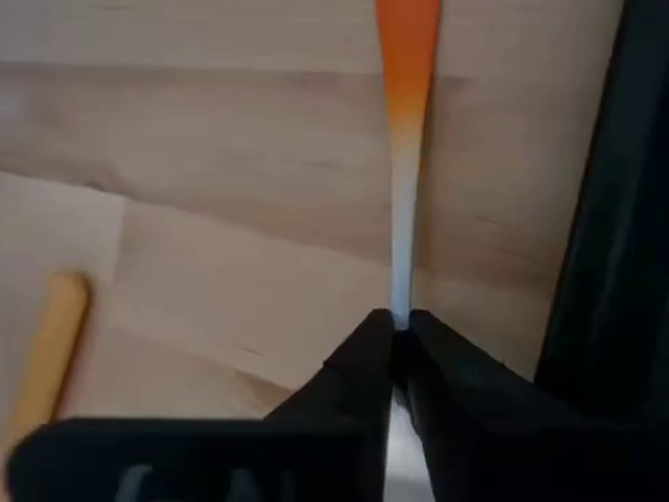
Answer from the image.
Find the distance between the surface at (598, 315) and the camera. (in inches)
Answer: 3.0 inches.
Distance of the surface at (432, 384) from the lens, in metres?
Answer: 0.081 metres.
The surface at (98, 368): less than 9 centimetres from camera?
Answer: No.
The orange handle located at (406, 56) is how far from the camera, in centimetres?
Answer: 11.6 centimetres.
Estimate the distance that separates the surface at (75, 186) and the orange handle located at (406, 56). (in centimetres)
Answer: 13.7 centimetres.
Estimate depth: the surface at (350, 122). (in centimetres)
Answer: 12.7 centimetres.
